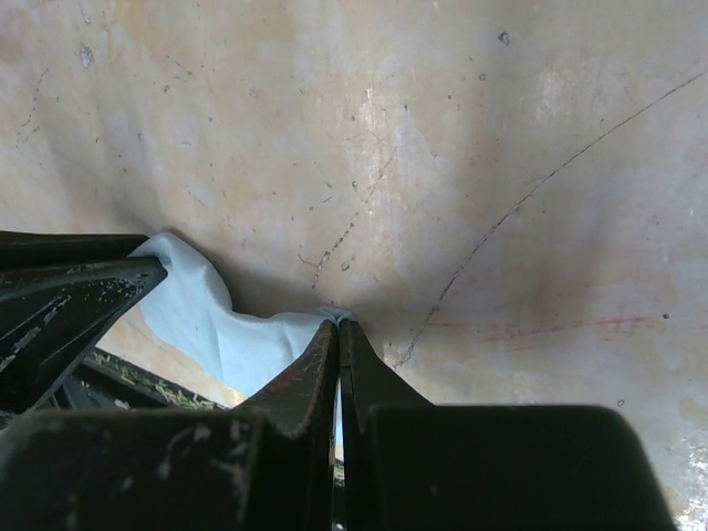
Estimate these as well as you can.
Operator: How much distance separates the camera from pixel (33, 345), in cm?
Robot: 16.7 cm
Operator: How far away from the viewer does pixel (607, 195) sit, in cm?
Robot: 9.5 cm
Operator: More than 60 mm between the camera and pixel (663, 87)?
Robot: yep
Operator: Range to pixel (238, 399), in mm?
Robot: 211 mm
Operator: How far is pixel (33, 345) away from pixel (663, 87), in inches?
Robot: 8.4 in
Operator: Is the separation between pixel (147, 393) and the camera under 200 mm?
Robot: nope
